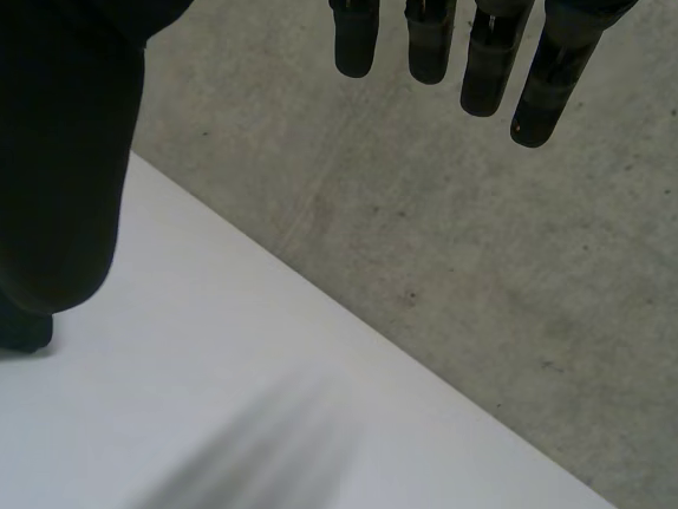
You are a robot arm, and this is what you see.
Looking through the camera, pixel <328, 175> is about 70 cm away.
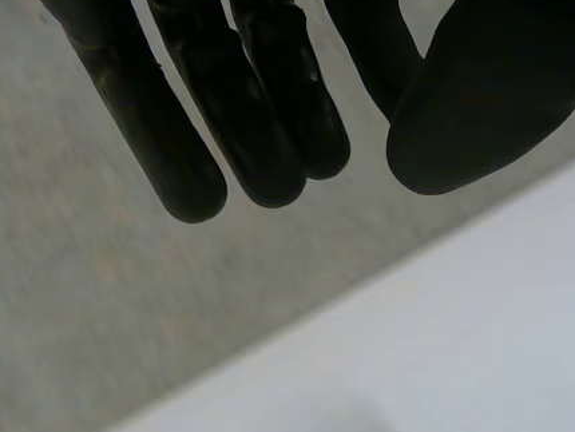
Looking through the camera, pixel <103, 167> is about 51 cm away.
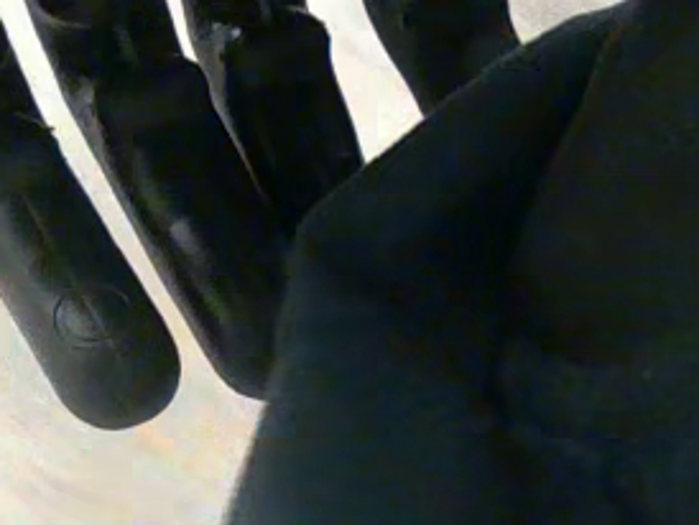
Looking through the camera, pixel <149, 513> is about 62 cm away.
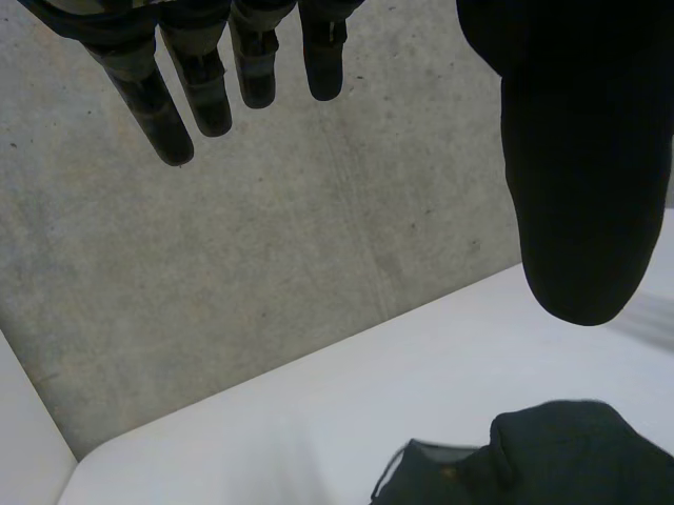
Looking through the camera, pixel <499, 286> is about 77 cm away.
